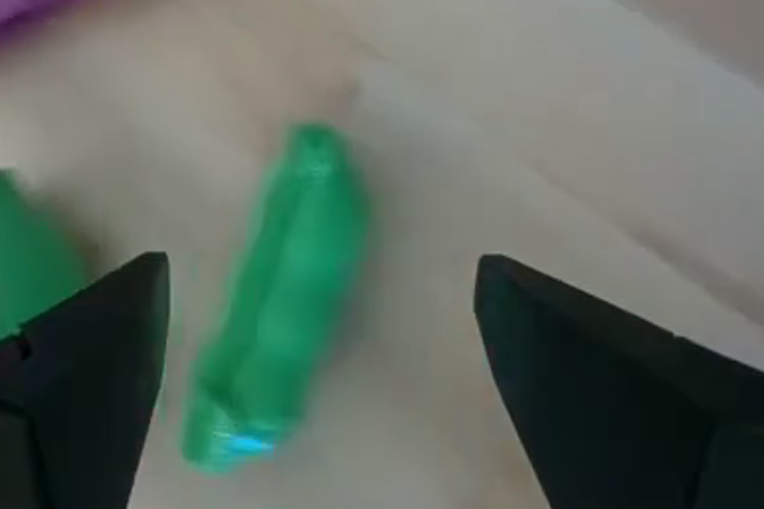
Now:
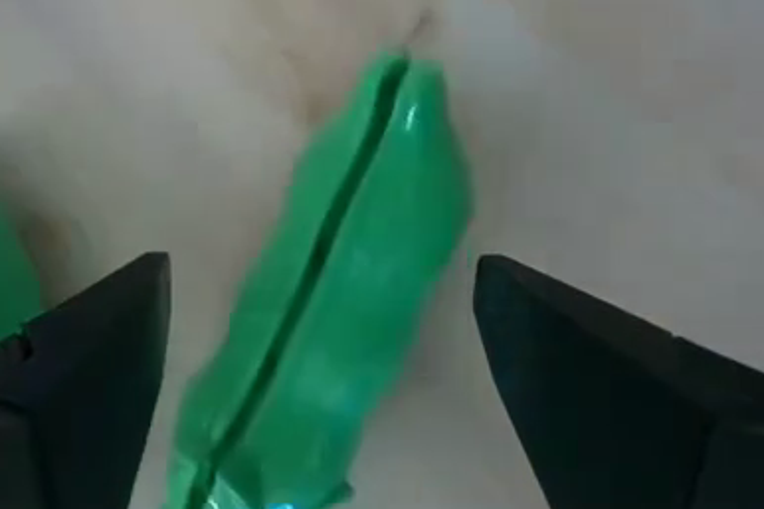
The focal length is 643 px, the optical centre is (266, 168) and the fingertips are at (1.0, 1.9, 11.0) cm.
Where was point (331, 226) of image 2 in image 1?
[281, 238]
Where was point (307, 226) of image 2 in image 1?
[268, 237]
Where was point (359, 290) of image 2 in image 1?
[304, 280]
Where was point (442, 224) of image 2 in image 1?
[355, 235]
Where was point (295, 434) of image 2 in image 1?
[269, 377]
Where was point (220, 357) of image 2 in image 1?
[227, 324]
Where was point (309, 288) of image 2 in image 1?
[272, 278]
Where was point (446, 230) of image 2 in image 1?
[359, 238]
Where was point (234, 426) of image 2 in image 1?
[229, 372]
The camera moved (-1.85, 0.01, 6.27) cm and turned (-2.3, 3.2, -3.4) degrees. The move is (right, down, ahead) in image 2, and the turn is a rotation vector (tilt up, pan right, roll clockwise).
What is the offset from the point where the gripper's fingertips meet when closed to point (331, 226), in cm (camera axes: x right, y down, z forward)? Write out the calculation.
Same point in image 1: (281, 238)
Lens distortion: small
With the camera's turn undone = (281, 238) rotated by (2.3, -3.2, 3.4) degrees = (242, 212)
Shift in x = 242 - 331 = -89 px
Pixels from centre = 242 - 266 = -24 px
Depth = (focal length × move right - pixels from centre × move ahead) / shift = (643 × (-1.85) - (-24) × 6.27) / (-89) = (-1189.55 - (-150.48)) / (-89) = -1039.07 / (-89) = 11.7 cm
Right of the camera = (x - centre x) × depth / focal length = (331 - 266) × 11.7 / 643 = 1.2 cm
Down from the camera = (y - centre y) × depth / focal length = (226 - 168) × 11.7 / 643 = 1.1 cm
From the fingertips = (right, down, depth) - fingertips = (1.2, 1.1, 11.7) - (1.0, 1.9, 11.0) = (0.2, -0.8, 0.7) cm
Between the fingers? maybe
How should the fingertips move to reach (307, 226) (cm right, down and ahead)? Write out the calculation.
Same point in image 1: (268, 237)
Lens distortion: small
With the camera's turn undone = (268, 237) rotated by (2.3, -3.2, 3.4) degrees = (229, 210)
Shift in x = 229 - 307 = -78 px
Pixels from centre = 229 - 266 = -37 px
Depth = (focal length × move right - pixels from centre × move ahead) / shift = (643 × (-1.85) - (-37) × 6.27) / (-78) = (-1189.55 - (-231.99)) / (-78) = -957.56 / (-78) = 12.3 cm
Right of the camera = (x - centre x) × depth / focal length = (307 - 266) × 12.3 / 643 = 0.8 cm
Down from the camera = (y - centre y) × depth / focal length = (226 - 168) × 12.3 / 643 = 1.1 cm
From the fingertips = (right, down, depth) - fingertips = (0.8, 1.1, 12.3) - (1.0, 1.9, 11.0) = (-0.2, -0.8, 1.3) cm
Between the fingers? no
